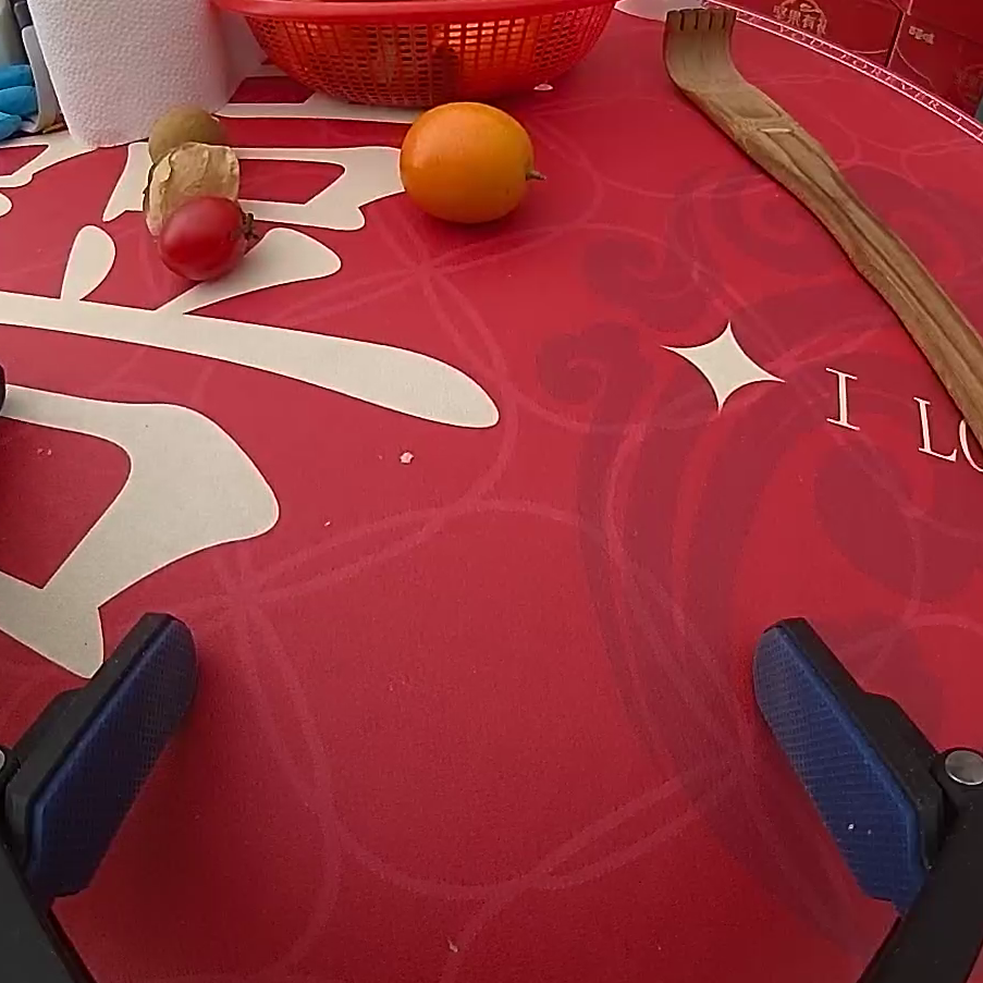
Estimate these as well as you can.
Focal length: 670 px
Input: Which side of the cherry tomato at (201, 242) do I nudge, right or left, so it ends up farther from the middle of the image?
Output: Right
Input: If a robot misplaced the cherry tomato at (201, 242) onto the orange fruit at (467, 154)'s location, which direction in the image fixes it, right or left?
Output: Left
